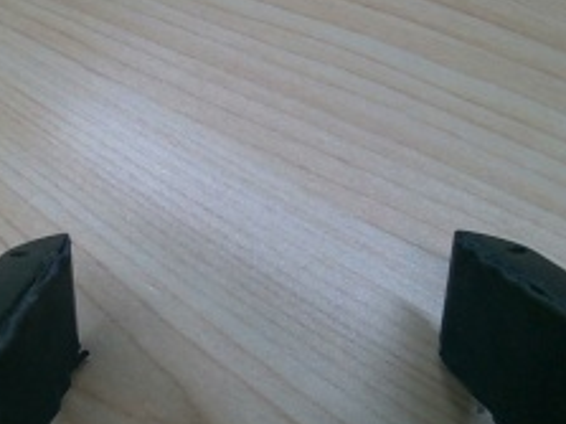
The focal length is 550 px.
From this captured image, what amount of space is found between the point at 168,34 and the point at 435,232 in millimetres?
84

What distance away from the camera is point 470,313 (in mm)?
84

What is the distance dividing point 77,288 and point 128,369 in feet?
0.07

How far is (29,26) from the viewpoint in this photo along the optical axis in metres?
0.14

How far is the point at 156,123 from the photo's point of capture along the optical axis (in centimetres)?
12.9

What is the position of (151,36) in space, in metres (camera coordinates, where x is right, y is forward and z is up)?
(-0.035, 0.145, 0.047)

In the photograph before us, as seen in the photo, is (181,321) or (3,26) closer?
(181,321)

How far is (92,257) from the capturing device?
4.30 inches

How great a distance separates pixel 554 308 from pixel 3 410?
0.06 m

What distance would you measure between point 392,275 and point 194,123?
0.06 meters

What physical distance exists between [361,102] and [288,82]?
1.9cm

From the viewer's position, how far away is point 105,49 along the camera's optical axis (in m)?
0.14

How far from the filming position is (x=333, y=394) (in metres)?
0.10

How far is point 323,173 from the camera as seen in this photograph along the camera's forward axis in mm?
126

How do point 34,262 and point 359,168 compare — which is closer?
point 34,262

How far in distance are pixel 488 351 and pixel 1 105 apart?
0.384 feet

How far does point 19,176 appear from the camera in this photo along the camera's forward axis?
0.385 ft

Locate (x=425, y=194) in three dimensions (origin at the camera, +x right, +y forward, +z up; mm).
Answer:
(31, 126, 4)

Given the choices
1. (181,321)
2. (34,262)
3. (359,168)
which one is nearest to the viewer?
(34,262)

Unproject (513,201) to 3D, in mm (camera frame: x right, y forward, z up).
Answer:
(50, 127, 2)

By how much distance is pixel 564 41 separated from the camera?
156 millimetres

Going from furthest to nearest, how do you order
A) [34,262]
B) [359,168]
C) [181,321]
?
1. [359,168]
2. [181,321]
3. [34,262]
